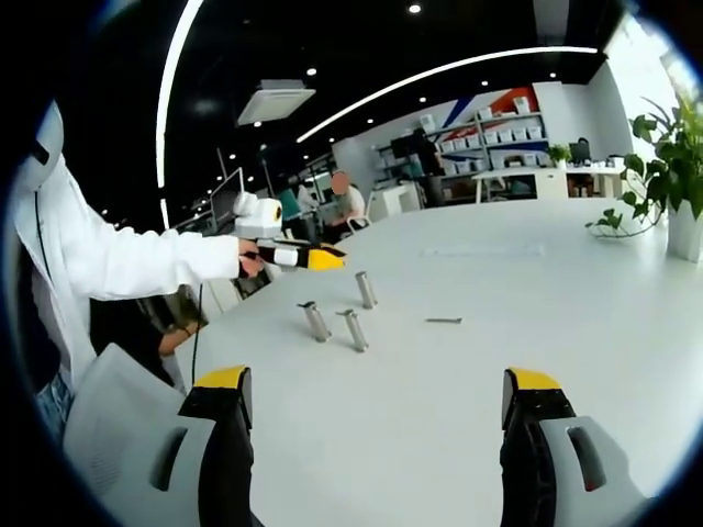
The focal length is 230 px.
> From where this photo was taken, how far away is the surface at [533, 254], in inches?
15.5
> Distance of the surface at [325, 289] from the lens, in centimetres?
54.3
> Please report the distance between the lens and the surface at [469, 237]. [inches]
23.3
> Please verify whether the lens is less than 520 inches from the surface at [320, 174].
Yes
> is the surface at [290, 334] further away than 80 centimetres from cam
No
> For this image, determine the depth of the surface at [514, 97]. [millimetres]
3248
